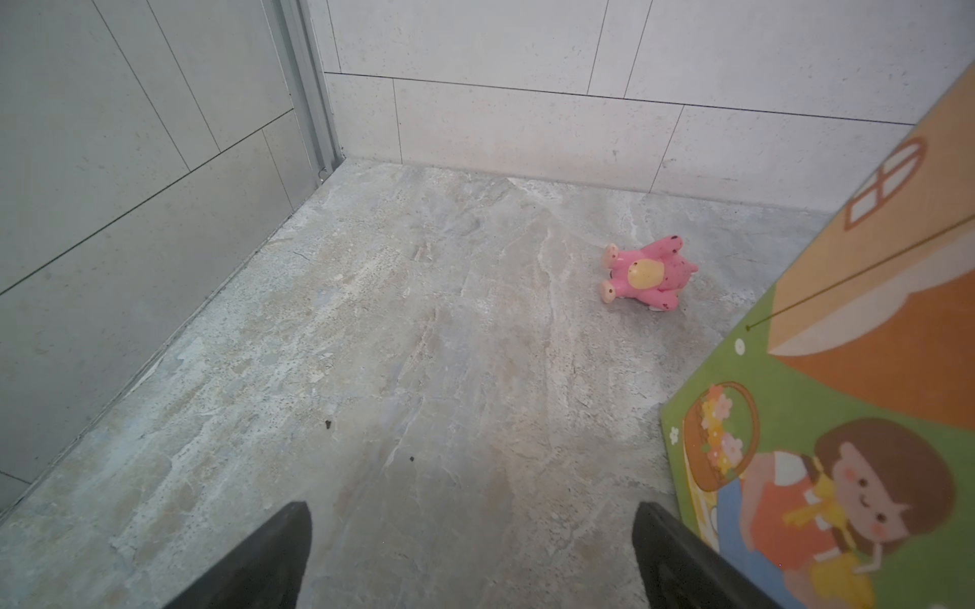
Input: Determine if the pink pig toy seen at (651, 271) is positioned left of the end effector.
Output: No
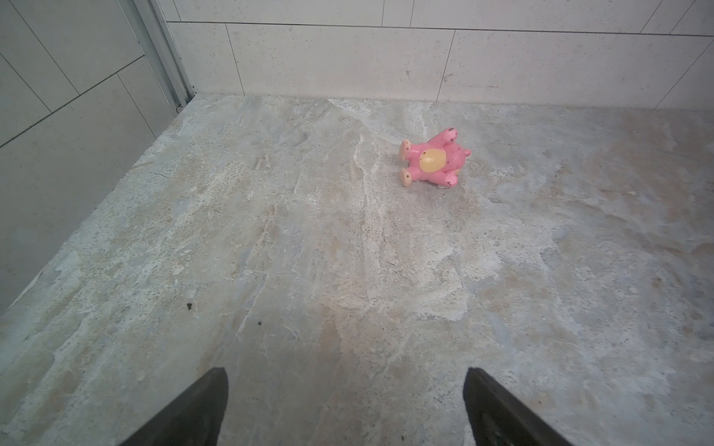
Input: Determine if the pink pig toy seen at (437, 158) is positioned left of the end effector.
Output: No
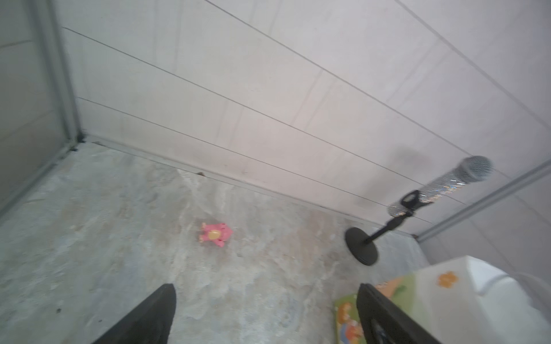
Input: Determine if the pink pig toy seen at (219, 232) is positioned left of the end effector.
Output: Yes
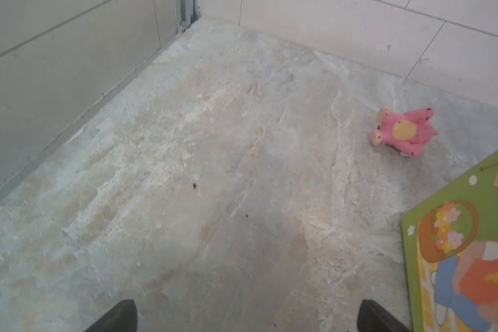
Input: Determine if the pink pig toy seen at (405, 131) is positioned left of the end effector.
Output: No
